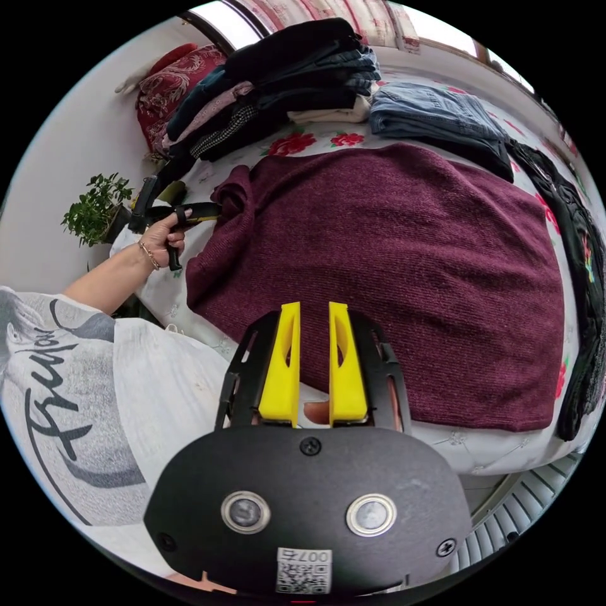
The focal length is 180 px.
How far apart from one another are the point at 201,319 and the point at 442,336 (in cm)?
41.1

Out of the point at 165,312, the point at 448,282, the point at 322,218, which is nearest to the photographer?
the point at 448,282

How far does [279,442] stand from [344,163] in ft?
1.408

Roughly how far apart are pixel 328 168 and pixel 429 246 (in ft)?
0.841

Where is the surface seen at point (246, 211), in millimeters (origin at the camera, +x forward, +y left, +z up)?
(310, 114, 195)

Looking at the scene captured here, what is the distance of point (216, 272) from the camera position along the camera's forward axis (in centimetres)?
30.1

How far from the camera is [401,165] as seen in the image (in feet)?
0.805

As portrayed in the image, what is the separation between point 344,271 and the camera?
240 mm

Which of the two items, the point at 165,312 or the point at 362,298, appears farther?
the point at 165,312

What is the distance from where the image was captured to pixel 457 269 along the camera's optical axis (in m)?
0.190

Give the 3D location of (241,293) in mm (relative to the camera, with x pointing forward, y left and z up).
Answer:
(292, 107, 27)

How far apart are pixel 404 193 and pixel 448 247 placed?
0.118 metres

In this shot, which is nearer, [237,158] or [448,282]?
[448,282]

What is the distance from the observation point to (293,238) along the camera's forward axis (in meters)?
0.286

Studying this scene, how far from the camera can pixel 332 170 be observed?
29.5 centimetres

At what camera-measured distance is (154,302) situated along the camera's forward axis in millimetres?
426

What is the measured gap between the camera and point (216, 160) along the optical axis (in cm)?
51.2

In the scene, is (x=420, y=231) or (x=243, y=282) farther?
(x=243, y=282)

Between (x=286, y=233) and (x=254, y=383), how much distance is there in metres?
0.278

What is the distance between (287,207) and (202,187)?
0.448 meters

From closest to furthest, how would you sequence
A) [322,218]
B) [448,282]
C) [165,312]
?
[448,282], [322,218], [165,312]

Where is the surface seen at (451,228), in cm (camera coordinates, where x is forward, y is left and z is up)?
(20.3, -23.1, 12.7)

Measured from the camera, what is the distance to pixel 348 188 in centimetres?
27.2
